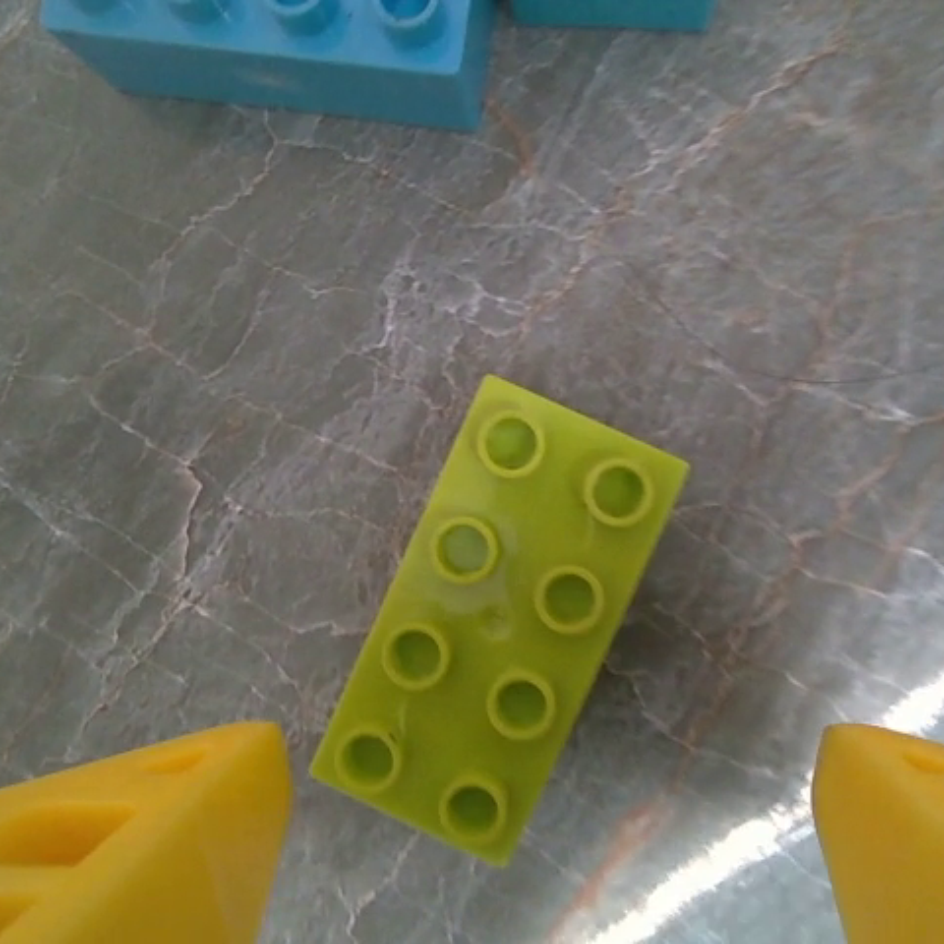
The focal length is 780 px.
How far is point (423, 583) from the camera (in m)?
0.11
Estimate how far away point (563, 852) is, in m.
0.13
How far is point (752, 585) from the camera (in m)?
0.13
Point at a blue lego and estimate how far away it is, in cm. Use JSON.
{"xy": [384, 59], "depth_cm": 11.1}
